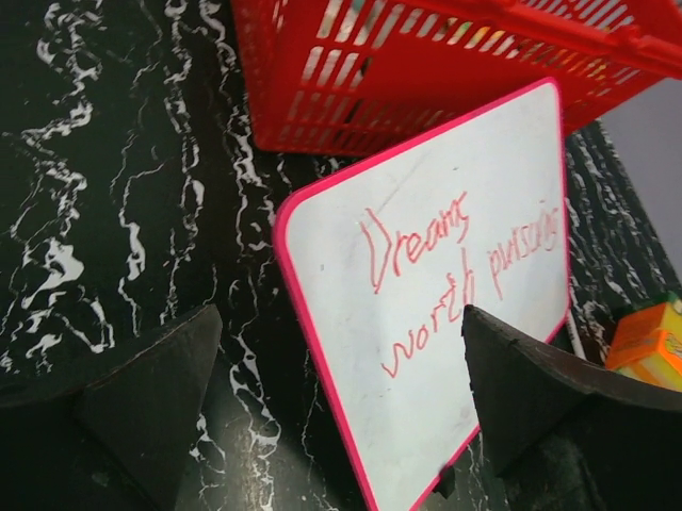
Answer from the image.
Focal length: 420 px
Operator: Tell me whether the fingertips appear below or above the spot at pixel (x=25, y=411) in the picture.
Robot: Above.
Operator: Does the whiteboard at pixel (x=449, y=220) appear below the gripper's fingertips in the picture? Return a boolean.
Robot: False.
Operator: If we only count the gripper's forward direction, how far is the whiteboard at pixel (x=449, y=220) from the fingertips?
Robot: 14.2 centimeters.
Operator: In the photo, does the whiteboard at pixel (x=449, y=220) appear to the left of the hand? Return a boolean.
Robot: False
